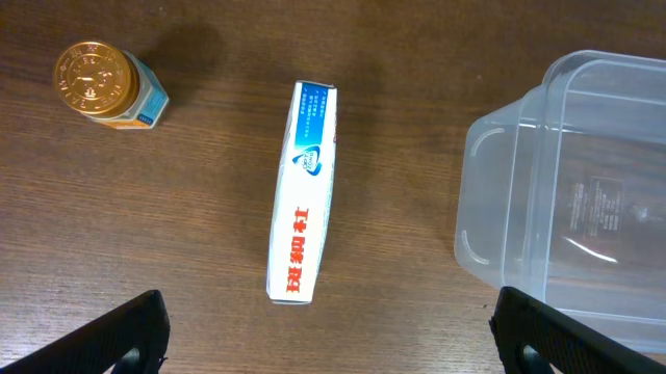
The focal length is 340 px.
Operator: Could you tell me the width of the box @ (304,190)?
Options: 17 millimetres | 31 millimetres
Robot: 31 millimetres
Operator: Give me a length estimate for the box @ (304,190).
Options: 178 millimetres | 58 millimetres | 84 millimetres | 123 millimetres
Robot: 123 millimetres
